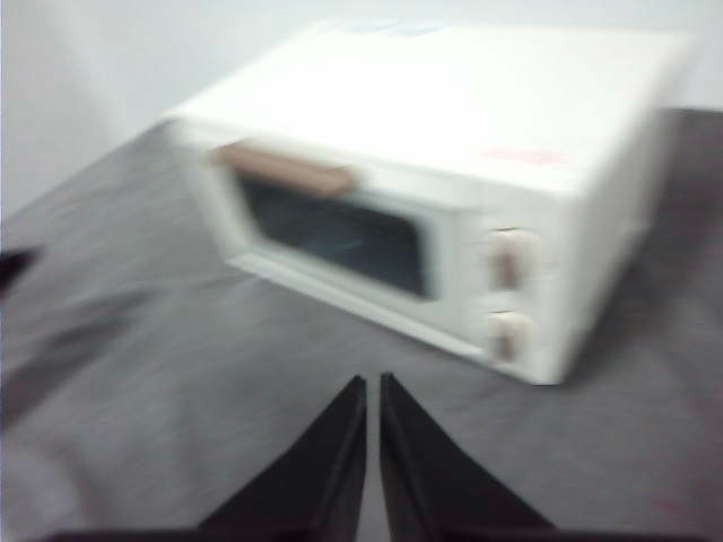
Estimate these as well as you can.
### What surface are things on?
They are on a dark grey surface.

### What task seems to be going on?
Possibly reaching toward an appliance; it's unclear.

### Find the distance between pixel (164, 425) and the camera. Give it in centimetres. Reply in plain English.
I'd estimate 45.0 cm.

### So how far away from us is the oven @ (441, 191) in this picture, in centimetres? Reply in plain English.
31.2 cm or so.

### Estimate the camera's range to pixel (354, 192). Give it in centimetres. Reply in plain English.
Depth: 36.1 cm.

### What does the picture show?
A blurry view of a white toy-like oven with a brown handle and two knobs, with dark gripper fingers at the bottom edge.

